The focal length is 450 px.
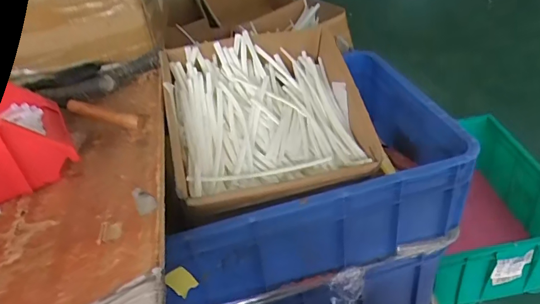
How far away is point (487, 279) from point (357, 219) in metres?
0.643

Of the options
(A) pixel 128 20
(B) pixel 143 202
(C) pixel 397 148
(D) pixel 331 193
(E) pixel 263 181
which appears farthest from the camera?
(C) pixel 397 148

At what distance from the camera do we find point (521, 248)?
1058 millimetres

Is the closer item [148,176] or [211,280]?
[148,176]

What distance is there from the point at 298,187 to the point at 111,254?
0.287 m

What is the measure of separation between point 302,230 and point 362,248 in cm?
13.0

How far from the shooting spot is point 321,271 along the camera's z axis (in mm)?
752

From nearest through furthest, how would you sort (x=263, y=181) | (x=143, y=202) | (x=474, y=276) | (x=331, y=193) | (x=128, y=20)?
1. (x=143, y=202)
2. (x=331, y=193)
3. (x=263, y=181)
4. (x=128, y=20)
5. (x=474, y=276)

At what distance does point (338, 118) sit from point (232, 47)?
0.237 m

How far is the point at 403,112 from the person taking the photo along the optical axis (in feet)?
2.872

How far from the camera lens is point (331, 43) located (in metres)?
0.827

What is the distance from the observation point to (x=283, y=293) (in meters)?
0.733

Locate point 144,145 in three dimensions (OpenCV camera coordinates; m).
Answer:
(-0.180, -0.009, 0.645)

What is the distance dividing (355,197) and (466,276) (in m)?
0.651

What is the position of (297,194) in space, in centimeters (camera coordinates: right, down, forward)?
(4.1, 6.3, 67.2)

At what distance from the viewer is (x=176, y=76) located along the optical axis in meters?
0.821

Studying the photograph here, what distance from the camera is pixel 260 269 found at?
0.714 meters

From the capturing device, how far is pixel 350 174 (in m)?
0.687

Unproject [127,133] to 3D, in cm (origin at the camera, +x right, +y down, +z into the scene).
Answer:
(-21.5, -2.8, 67.7)

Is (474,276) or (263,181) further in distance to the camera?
(474,276)

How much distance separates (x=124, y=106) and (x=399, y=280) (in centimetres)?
57.7

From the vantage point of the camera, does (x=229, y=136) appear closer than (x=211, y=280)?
No

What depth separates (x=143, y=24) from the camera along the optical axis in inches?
32.55
